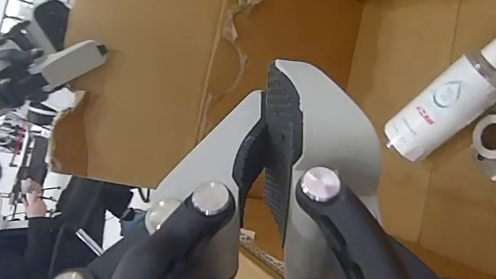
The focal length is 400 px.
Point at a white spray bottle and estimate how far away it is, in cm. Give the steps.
Pixel: (478, 80)
Opposite edges: (455, 61), (491, 106)
Apparent span = √((491 − 455)² + (106 − 61)²) = 58 px
True span ≈ 3.8 cm
Depth = focal length × true span / apparent span = 400 × 3.8 / 58 = 26.2 cm
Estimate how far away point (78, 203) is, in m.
1.97
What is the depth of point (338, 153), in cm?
10.0
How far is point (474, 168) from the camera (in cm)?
28.3
